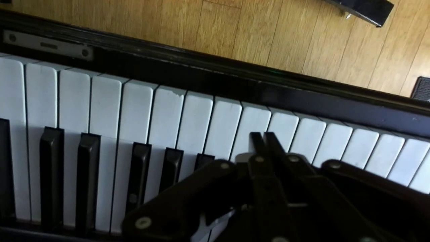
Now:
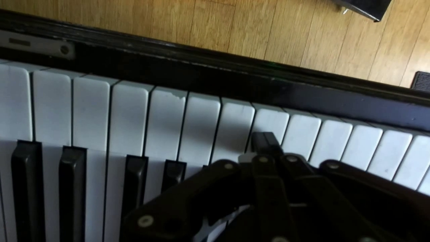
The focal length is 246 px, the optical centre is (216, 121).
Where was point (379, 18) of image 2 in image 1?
[381, 24]
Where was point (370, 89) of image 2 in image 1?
[345, 93]
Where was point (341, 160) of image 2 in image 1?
[316, 153]
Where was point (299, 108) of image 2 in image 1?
[284, 107]
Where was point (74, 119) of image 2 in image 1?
[91, 111]
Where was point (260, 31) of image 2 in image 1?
[264, 34]
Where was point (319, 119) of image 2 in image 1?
[297, 117]
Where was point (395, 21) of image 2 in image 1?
[398, 27]
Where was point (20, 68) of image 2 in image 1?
[49, 67]
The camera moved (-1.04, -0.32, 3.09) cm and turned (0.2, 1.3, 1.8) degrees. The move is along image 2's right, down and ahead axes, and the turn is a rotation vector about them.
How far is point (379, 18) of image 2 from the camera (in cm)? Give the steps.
In image 1: (381, 24)
Lens distortion: small
With the camera's turn undone = (381, 24) rotated by (-0.2, -1.3, -1.8) degrees = (370, 21)
Shift in x = 370 - 379 = -9 px, too small to triangulate
Depth by eye ≈ 75.2 cm
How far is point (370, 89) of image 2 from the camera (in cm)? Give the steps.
In image 1: (345, 93)
Lens distortion: small
With the camera's turn undone = (345, 93) rotated by (-0.2, -1.3, -1.8) degrees = (337, 90)
Shift in x = 337 - 370 = -33 px
Pixels from centre = 337 - 216 = 121 px
Depth = (focal length * move right - pixels from centre * move ahead) / shift = (246 * (-1.04) - 121 * 3.09) / (-33) = (-255.84 - 373.89) / (-33) = -629.73 / (-33) = 19.1 cm
